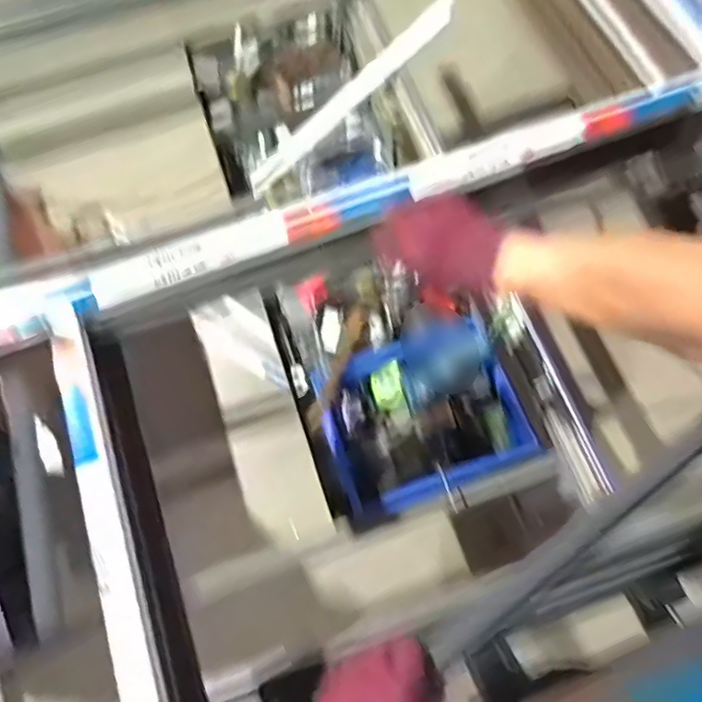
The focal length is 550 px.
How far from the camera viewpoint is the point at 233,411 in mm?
1597

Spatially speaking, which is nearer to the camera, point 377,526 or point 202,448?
point 377,526

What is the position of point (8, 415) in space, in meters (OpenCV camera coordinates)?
(-0.672, 0.126, 1.086)

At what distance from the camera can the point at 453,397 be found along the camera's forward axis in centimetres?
100.3

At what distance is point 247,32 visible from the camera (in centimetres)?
144.2

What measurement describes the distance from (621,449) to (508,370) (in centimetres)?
74.4

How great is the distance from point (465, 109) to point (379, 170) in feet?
3.078

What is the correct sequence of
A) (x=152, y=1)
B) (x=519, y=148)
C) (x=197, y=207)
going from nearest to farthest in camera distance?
(x=519, y=148) < (x=152, y=1) < (x=197, y=207)

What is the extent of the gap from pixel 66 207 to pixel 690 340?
6.160ft

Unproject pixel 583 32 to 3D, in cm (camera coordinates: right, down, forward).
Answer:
(37.7, -51.6, 89.6)

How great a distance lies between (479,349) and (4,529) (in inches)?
36.36

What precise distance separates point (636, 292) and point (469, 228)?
0.631 feet

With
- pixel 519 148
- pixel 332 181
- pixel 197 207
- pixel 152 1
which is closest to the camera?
pixel 519 148

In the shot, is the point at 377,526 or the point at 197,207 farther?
the point at 197,207

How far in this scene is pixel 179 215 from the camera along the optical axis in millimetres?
1837

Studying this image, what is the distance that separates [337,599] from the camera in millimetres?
1390

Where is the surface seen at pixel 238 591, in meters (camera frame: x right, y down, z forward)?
(-0.266, 0.571, 1.312)

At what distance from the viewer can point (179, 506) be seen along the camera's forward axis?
1.370 meters

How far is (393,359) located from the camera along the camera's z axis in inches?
40.90

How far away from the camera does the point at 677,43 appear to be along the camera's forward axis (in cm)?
73.8

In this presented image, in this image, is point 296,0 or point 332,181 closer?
point 332,181

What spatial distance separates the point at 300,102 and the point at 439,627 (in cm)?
116.7

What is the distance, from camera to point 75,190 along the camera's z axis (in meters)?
1.762
